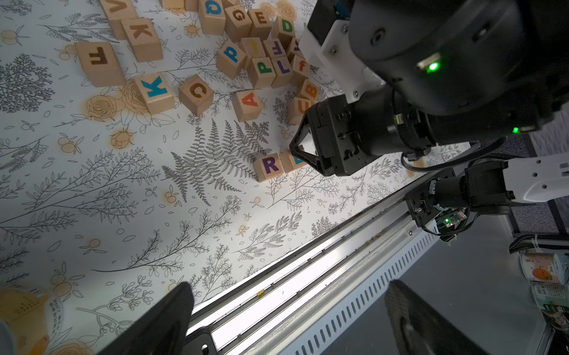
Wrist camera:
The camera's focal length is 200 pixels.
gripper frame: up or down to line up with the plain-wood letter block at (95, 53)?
up
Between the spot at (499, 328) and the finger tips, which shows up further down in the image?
the spot at (499, 328)
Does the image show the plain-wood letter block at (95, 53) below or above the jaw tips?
above
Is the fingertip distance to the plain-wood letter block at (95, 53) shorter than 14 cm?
no
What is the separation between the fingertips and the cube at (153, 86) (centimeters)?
24.8 cm
